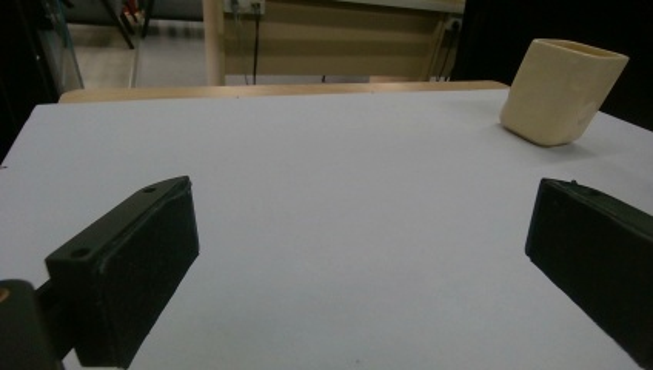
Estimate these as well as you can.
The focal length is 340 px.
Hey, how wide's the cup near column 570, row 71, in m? 0.102 meters
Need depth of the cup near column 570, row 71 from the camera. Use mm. 365 millimeters
